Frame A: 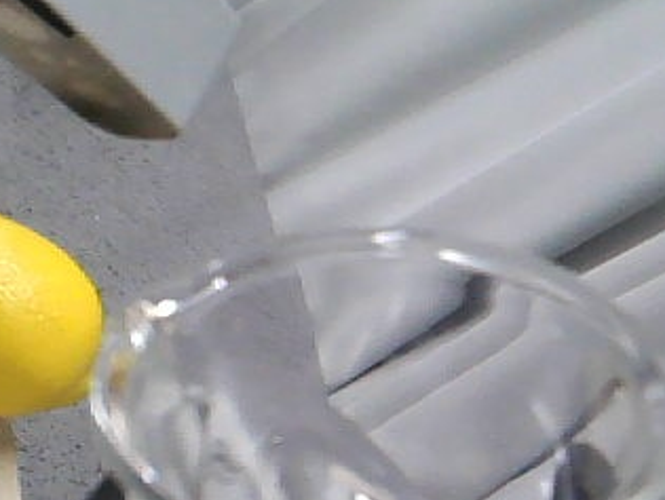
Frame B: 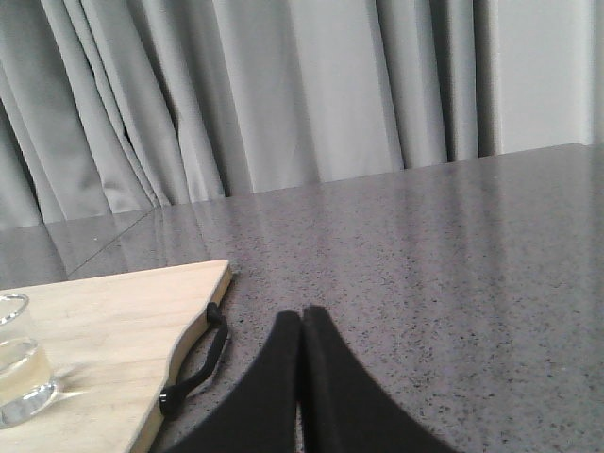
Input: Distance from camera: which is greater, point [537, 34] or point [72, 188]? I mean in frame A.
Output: Point [537, 34]
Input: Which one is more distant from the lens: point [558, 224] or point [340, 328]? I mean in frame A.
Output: Point [558, 224]
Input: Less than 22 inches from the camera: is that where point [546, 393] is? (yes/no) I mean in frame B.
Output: Yes
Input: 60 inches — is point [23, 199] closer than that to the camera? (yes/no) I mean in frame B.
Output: Yes
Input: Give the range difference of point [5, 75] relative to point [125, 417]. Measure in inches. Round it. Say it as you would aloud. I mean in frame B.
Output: Nineteen inches
